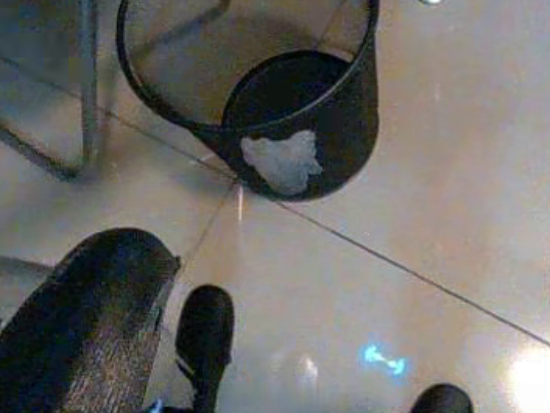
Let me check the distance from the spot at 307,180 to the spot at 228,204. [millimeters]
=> 140 mm
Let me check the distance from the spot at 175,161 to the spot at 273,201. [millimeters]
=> 147 mm
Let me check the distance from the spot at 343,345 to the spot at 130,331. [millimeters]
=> 649 mm
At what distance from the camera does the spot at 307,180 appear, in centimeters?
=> 69.0 cm
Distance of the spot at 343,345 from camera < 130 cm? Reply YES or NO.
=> YES
